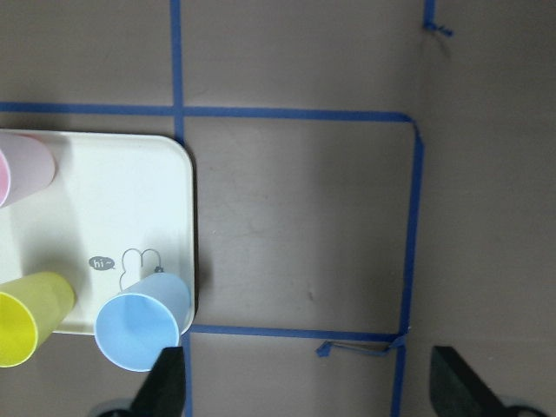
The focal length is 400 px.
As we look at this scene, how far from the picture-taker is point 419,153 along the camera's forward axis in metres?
0.402

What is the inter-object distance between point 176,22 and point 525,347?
0.498 meters

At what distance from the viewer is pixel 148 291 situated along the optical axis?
36.9 centimetres

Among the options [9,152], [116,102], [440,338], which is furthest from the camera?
[440,338]

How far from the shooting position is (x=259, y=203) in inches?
16.55

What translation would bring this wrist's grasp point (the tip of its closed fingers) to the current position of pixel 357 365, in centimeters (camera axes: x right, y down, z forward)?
(7.4, 11.7, 29.2)

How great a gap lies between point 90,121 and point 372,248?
31.9 centimetres

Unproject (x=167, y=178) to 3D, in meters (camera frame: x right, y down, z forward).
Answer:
(-0.117, -0.033, 0.417)

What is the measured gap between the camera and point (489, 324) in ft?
1.429

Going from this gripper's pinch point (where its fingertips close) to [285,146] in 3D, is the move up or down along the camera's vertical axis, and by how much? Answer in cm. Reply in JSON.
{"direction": "up", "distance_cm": 12.2}

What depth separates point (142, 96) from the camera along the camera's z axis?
0.404m

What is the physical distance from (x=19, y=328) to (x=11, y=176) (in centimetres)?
17.2

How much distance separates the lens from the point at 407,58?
1.264 ft

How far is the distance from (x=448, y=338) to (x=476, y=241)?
0.113 m

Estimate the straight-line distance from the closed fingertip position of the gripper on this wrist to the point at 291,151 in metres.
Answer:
0.274

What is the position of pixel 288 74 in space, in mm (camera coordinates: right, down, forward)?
(8, -133, 393)

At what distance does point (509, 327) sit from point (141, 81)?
0.464 meters

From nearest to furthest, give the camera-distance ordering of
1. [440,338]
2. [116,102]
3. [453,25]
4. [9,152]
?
[9,152]
[453,25]
[116,102]
[440,338]

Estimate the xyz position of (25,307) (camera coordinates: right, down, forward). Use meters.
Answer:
(-0.231, 0.088, 0.364)

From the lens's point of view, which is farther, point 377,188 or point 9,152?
point 377,188

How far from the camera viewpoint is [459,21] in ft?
1.236

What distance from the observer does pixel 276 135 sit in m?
0.406

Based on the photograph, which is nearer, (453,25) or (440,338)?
(453,25)

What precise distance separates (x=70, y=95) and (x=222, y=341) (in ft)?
1.007

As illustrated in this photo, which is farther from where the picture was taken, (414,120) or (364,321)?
(364,321)

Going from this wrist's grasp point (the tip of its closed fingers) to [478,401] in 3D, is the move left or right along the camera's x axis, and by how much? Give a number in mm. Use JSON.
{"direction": "right", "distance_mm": 42}

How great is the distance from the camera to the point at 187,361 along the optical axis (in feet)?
1.515
